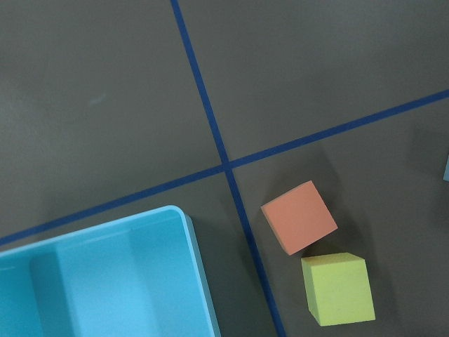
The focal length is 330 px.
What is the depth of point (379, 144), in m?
0.43
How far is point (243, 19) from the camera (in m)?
0.46
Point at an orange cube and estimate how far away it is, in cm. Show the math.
Pixel: (299, 219)
Edge pixels: (273, 232), (324, 203)
Size in pixels = √((324 − 273)² + (232 − 203)²) = 59 px
True size ≈ 6.6 cm
Distance = focal length × true size ÷ size in pixels = 330 × 6.6 ÷ 59 = 36.9 cm
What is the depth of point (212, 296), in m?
0.42
